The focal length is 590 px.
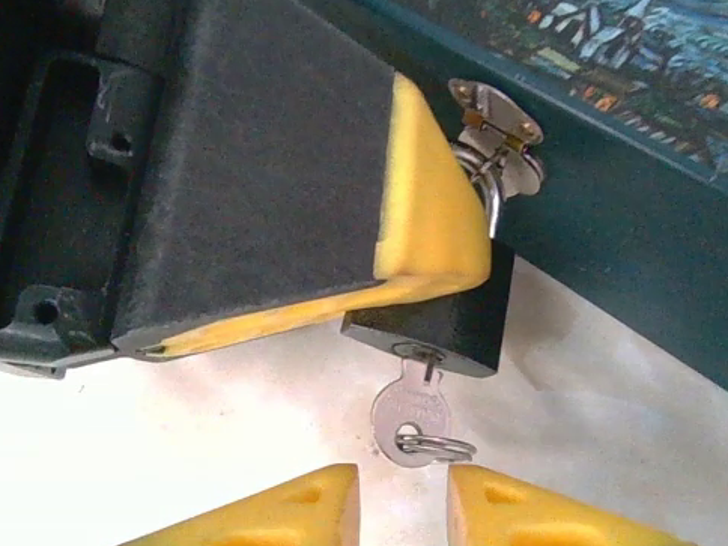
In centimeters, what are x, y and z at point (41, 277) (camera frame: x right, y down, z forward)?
(-4.3, 0.1, 8.1)

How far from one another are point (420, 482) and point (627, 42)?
113mm

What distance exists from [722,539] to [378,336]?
0.098 meters

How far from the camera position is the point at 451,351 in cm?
11.7

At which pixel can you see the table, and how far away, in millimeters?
(656, 445), 145 millimeters

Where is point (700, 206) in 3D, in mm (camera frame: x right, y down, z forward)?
(60, -12, 101)

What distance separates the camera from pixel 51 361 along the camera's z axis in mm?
79

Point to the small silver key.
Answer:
(406, 418)

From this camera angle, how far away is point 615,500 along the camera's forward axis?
14.2cm

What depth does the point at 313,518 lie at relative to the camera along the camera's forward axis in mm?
73

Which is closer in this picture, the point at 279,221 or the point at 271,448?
the point at 279,221

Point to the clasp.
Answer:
[495,119]

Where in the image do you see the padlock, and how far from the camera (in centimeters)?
(427, 328), 11.6 centimeters

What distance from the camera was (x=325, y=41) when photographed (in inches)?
3.69

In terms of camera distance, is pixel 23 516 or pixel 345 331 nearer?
pixel 345 331

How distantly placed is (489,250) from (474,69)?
0.036 meters

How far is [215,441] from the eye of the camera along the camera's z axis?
0.546 ft

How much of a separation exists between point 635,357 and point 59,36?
0.146 m

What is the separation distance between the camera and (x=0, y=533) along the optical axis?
0.546ft

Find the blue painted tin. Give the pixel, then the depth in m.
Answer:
(701, 115), 0.100 m

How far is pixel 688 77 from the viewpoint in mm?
103

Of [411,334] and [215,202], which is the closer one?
[215,202]
